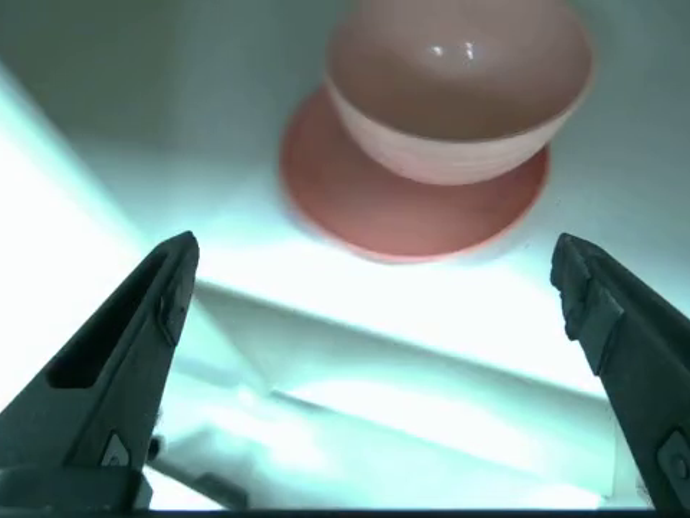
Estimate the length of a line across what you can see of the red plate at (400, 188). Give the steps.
True size ≈ 14.8 cm
Edge pixels: (281, 157), (518, 220)
Size in pixels = √((518 - 281)² + (220 - 157)²) = 245 px
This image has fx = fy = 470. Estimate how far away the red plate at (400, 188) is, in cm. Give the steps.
Depth = focal length × true size / size in pixels = 470 × 14.8 / 245 = 28.4 cm
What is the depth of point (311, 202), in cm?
28.1
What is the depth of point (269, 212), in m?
0.295
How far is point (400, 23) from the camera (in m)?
0.290
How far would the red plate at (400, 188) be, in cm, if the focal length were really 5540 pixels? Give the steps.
Depth = focal length × true size / size in pixels = 5540 × 14.8 / 245 = 334.7 cm
